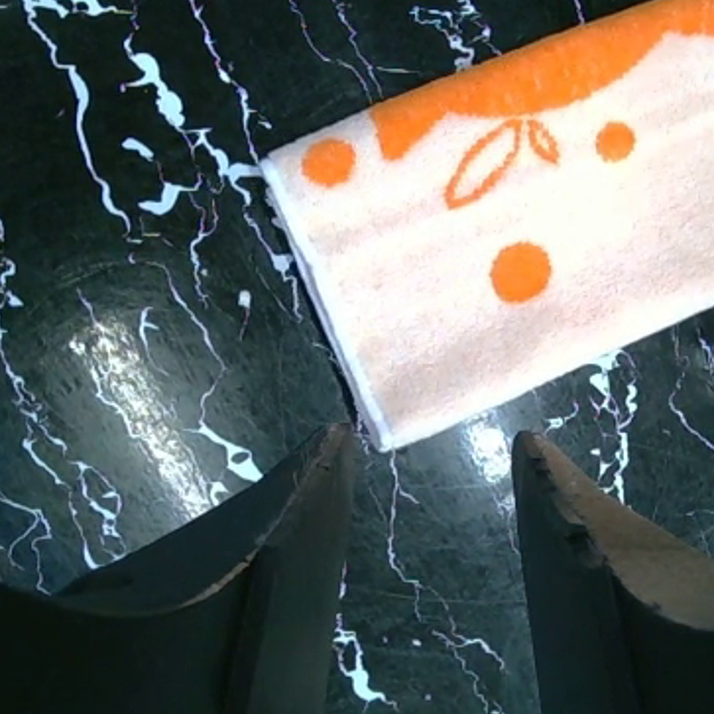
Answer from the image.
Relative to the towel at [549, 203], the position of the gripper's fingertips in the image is lower.
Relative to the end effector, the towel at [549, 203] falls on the right.
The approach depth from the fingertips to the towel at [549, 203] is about 163 mm.
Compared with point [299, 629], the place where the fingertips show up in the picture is higher.
